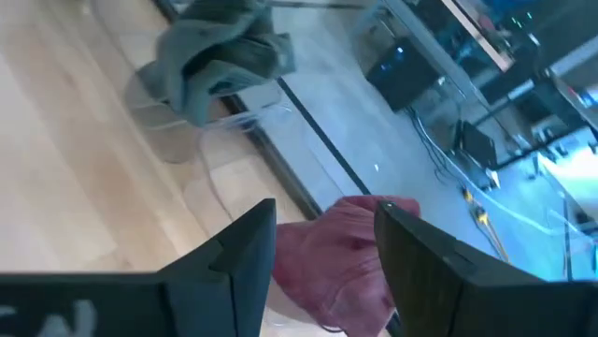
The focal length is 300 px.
<question>Could you check which is nearer to the camera, the spot at x=480, y=233 or the spot at x=263, y=197?</question>
<answer>The spot at x=263, y=197.</answer>
<question>Depth order question: does the spot at x=581, y=151 come after the spot at x=512, y=247 going away from the camera?</question>
<answer>Yes.</answer>
<question>What's the as-the-crow-flies distance from the spot at x=480, y=233 to the spot at x=512, y=247? Give it in m. A rough figure will do.</question>
<answer>Approximately 0.4 m.</answer>
<question>Less than 1.1 m between the lens and the spot at x=291, y=87?</question>
<answer>No.</answer>
<question>Given 1 m, is the spot at x=435, y=81 nearer the camera than that?</question>
<answer>No.</answer>
<question>The spot at x=291, y=87 to the spot at x=263, y=197, how far? Give it in m. A rough figure will do.</question>
<answer>Approximately 1.8 m.</answer>
<question>What distance is the spot at x=289, y=258 from the camera at? Give it in m. A rough figure will do.</question>
<answer>Approximately 0.3 m.</answer>
